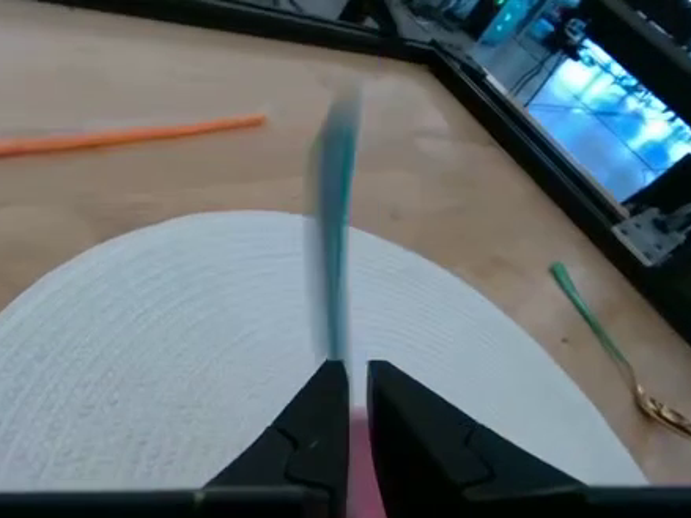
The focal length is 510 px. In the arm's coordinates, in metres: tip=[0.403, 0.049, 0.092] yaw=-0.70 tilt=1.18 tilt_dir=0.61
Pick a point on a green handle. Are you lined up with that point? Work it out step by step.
Green handle: pixel (617, 361)
Spot straight below the gripper: (190, 512)
Offset right in the picture: about 0.307 m
Offset up in the picture: about 0.162 m
Picture right, in the arm's axes = (cos(yaw), sin(yaw)) = (cos(-0.70), sin(-0.70)) = (0.765, -0.644)
Picture up, in the arm's axes = (-sin(yaw), cos(yaw)) = (0.644, 0.765)
Move = offset right * picture right + offset up * picture up = 0.307 * (0.765, -0.644) + 0.162 * (0.644, 0.765) = (0.339, -0.074) m
Target = tip + move = (0.403, 0.049) + (0.339, -0.074) = (0.742, -0.025) m
Distance to move = sqrt(0.339^2 + (-0.074)^2) = 0.347 m
Lined up (within 0.02 m)? 0.347 >= 0.02, so no
